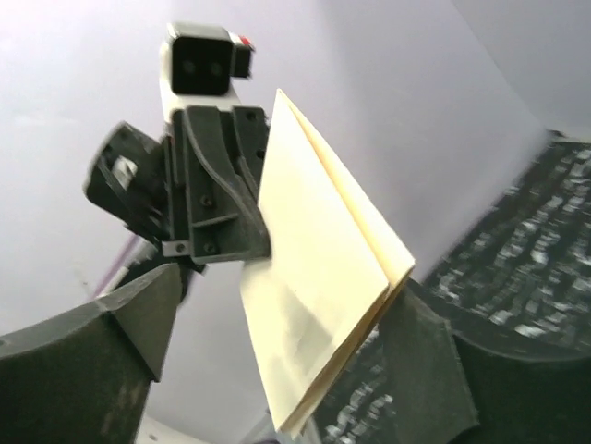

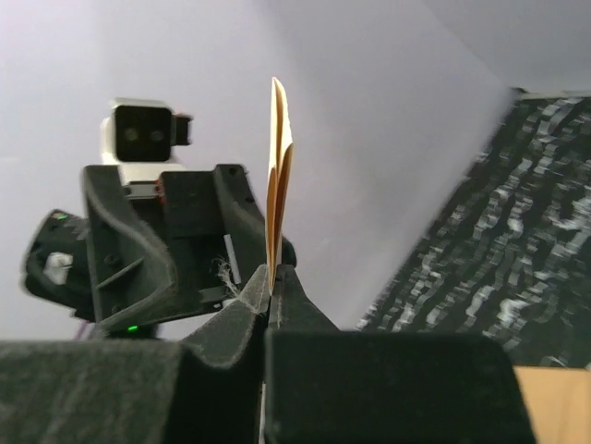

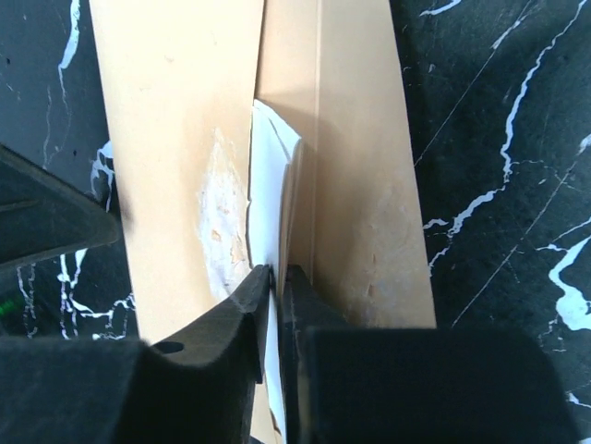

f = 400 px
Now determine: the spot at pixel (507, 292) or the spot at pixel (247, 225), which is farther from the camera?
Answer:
The spot at pixel (247, 225).
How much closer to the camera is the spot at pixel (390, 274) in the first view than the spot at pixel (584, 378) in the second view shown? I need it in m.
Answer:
0.310 meters.
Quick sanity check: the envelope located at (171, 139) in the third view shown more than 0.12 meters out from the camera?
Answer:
Yes.
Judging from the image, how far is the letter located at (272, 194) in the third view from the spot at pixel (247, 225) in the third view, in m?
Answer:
About 0.025 meters.
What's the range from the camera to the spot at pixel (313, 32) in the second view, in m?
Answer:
About 0.681 meters.
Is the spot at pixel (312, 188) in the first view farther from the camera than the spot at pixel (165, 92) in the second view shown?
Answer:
No.
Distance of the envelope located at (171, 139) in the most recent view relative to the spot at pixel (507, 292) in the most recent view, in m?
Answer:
About 0.136 meters.
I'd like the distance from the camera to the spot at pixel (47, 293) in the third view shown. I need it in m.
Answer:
About 0.271 meters.
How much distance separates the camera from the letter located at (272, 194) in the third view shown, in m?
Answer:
About 0.137 meters.
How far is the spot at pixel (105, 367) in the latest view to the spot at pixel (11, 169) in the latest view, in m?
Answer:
About 0.160 meters.
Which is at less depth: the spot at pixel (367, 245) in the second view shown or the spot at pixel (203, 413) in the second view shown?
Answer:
The spot at pixel (203, 413) in the second view shown.
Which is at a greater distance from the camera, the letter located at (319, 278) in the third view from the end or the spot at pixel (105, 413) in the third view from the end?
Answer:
The letter located at (319, 278) in the third view from the end.
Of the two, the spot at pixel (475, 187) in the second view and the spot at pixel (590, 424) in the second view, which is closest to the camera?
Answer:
The spot at pixel (590, 424) in the second view.
